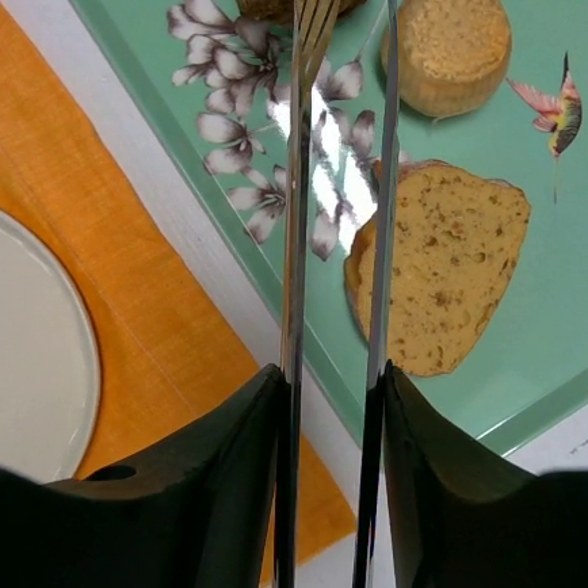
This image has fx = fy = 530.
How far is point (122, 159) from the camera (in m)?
0.286
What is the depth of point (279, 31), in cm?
28.4
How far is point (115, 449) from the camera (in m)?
0.294
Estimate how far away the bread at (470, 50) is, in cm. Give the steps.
Real size ≈ 5.5 cm
Edges: (400, 50), (511, 50)
Apparent size = 511 − 400 = 111 px
Distance = focal length × real size ÷ apparent size = 530 × 5.5 ÷ 111 = 26.3 cm
